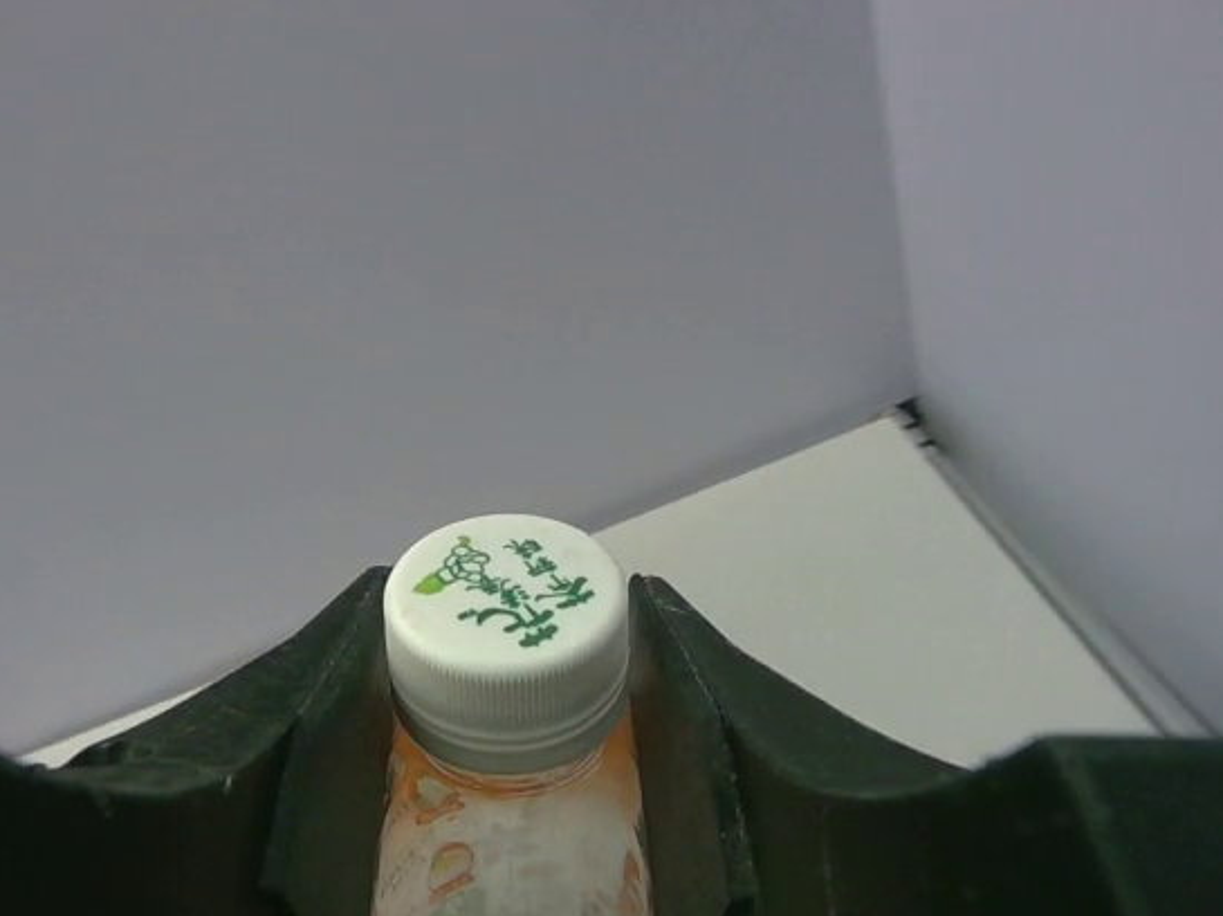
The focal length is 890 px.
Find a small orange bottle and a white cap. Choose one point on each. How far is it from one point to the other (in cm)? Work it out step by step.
Small orange bottle: at (515, 887), depth: about 11.1 cm
White cap: at (503, 607), depth: about 11.1 cm
Offset across the image: about 3.6 cm
Depth offset = 11.1 - 11.1 = 0.0 cm
Total distance = sqrt(offset across the image^2 + depth offset^2) = sqrt(3.6^2 + 0.0^2) = 3.6 cm
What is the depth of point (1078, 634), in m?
0.604
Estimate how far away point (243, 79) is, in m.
0.570
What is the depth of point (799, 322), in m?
0.754
